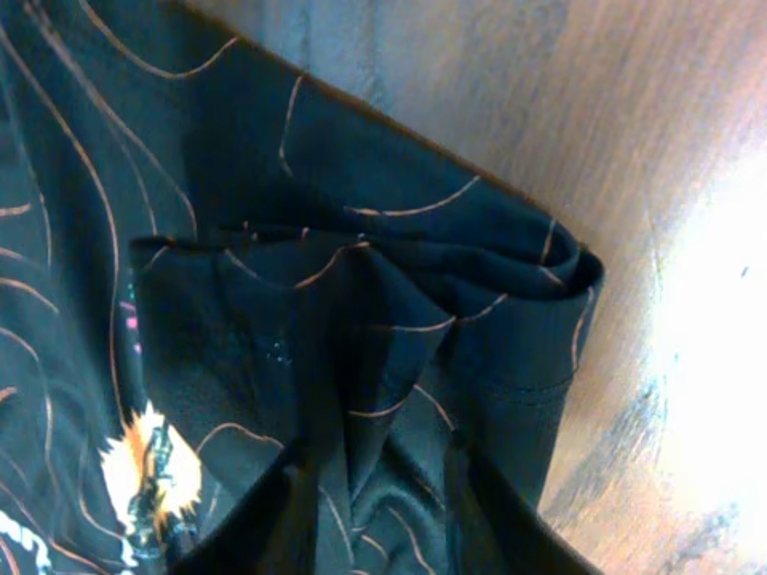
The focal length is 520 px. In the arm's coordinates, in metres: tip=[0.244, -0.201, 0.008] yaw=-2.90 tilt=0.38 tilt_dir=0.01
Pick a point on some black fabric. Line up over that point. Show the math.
Black fabric: at (219, 301)
Spot straight below the gripper: (398, 436)
Gap right in the image: about -0.028 m
Gap up in the image: about 0.032 m
Image right, in the arm's axes = (cos(yaw), sin(yaw)) = (cos(-2.90), sin(-2.90)) = (-0.971, -0.239)
Image up, in the arm's axes = (-sin(yaw), cos(yaw)) = (0.239, -0.971)
Move = gap right * image right + gap up * image up = -0.028 * (-0.971, -0.239) + 0.032 * (0.239, -0.971) = (0.035, -0.024) m
New position = tip + move = (0.244, -0.201) + (0.035, -0.024) = (0.279, -0.225) m
Length of the move = sqrt(0.035^2 + (-0.024)^2) = 0.042 m
Lined up to begin with (within 0.02 m)? 0.042 >= 0.02, so no
